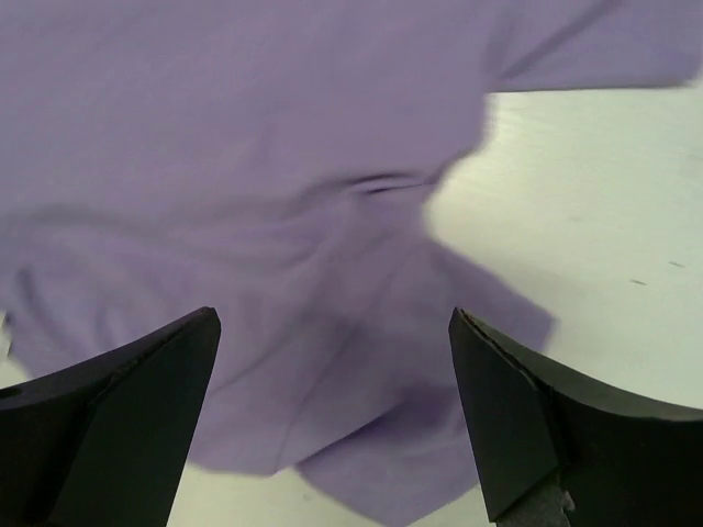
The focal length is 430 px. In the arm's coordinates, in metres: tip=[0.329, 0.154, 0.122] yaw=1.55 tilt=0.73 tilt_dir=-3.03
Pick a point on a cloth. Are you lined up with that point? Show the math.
Cloth: at (235, 156)
Spot straight below the gripper: (363, 268)
Error right in the image ≈ -0.075 m
Error up in the image ≈ 0.065 m
Image right, in the arm's axes = (cos(yaw), sin(yaw)) = (cos(1.55), sin(1.55)) = (0.021, 1.000)
Image up, in the arm's axes = (-sin(yaw), cos(yaw)) = (-1.000, 0.021)
Move = error right × image right + error up × image up = -0.075 × (0.021, 1.000) + 0.065 × (-1.000, 0.021) = (-0.067, -0.074) m
New position = tip + move = (0.329, 0.154) + (-0.067, -0.074) = (0.262, 0.080) m
Length of the move = √((-0.067)² + (-0.074)²) = 0.100 m
Lined up (within 0.02 m)? 0.100 ≥ 0.02, so no
